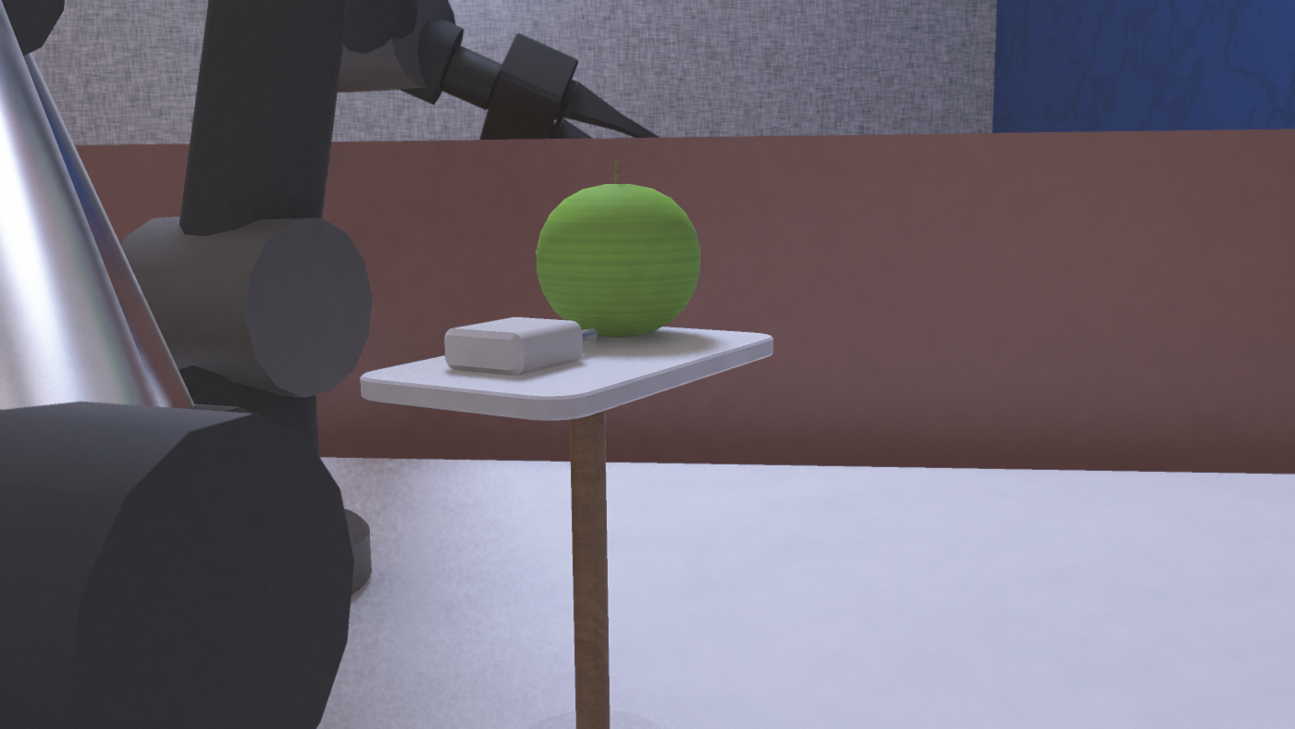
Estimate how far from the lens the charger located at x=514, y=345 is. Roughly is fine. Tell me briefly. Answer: It's about 42 cm away.
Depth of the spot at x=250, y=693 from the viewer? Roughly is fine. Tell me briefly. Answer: I'd say 23 cm.
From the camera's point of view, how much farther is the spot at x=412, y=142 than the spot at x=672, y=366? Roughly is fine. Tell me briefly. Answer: by 65 cm
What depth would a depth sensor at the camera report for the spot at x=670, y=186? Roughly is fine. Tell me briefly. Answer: The camera is 107 cm from the spot at x=670, y=186.
